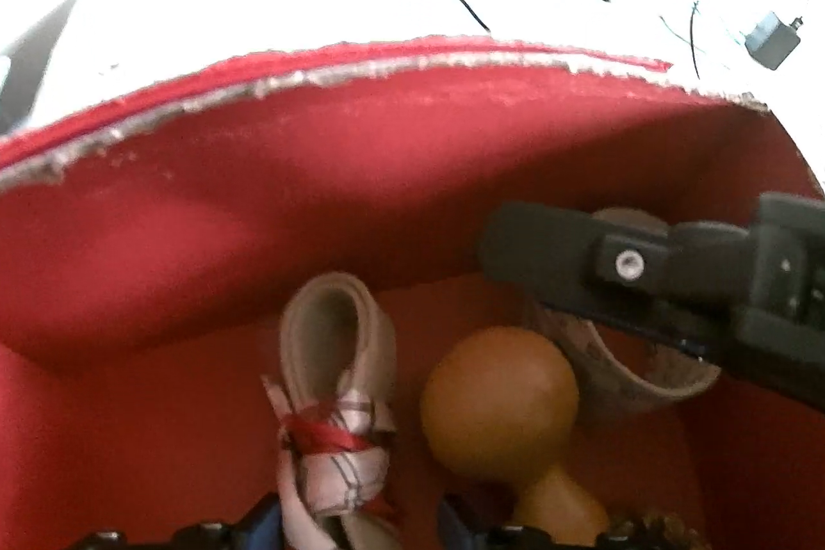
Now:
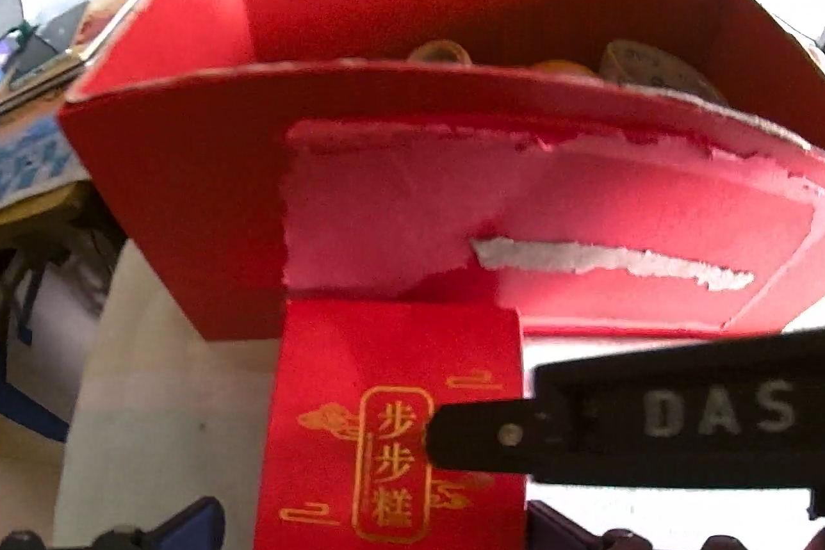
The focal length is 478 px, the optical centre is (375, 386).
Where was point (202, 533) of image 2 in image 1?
on the gripper
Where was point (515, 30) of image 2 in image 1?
[414, 237]
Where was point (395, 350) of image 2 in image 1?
out of view
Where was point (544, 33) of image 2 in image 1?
[461, 227]
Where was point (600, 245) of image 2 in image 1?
out of view
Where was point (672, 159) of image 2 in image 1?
out of view
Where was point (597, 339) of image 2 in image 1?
out of view
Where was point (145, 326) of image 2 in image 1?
out of view
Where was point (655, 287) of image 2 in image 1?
out of view
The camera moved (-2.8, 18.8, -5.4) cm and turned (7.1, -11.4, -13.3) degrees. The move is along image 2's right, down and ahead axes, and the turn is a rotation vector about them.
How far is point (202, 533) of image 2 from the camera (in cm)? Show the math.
Match in image 1: it moves with the camera, so can't triangulate
Depth ≈ 11.9 cm
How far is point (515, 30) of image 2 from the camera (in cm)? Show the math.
Match in image 1: (414, 237)
Lens distortion: too large to triangulate
Depth ≈ 21.7 cm
